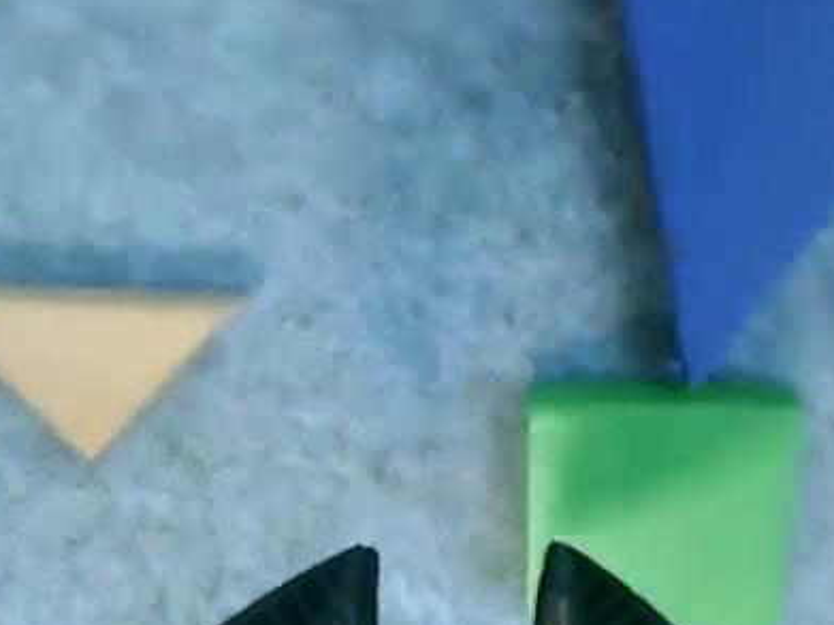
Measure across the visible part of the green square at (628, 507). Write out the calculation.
Actual size ≈ 3.5 cm
Edge pixels: (528, 504), (795, 513)
Size in the image = sqrt((795 - 528)^2 + (513 - 504)^2) = 267 px
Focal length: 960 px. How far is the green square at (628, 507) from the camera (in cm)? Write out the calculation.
Distance from the camera = focal length * actual size / size in the image = 960 * 3.5 / 267 = 12.6 cm
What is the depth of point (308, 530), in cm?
15.0
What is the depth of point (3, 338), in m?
0.136
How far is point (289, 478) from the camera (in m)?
0.147
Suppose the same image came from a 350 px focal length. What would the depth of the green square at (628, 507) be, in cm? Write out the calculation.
Distance from the camera = focal length * actual size / size in the image = 350 * 3.5 / 267 = 4.6 cm
